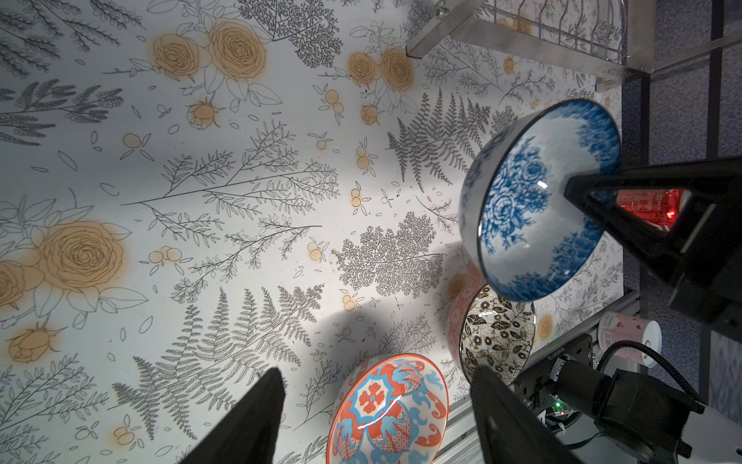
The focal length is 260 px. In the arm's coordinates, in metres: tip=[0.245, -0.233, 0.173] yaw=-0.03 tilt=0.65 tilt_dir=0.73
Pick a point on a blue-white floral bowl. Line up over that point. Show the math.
Blue-white floral bowl: at (531, 239)
Going straight down, the gripper lands at: (290, 286)
Offset right in the image ~ 0.156 m
Offset up in the image ~ 0.040 m
Image right, in the arm's axes = (cos(yaw), sin(yaw)) = (cos(-0.03), sin(-0.03)) = (1.000, -0.030)
Image up, in the arm's axes = (-sin(yaw), cos(yaw)) = (0.030, 1.000)
Move = offset right * image right + offset up * image up = 0.156 * (1.000, -0.030) + 0.040 * (0.030, 1.000) = (0.157, 0.035) m
Goal = tip + move = (0.245, -0.233) + (0.157, 0.035) = (0.402, -0.198) m
Distance to move = sqrt(0.157**2 + 0.035**2) = 0.161 m
Already lined up (within 0.02 m)? 0.161 >= 0.02, so no
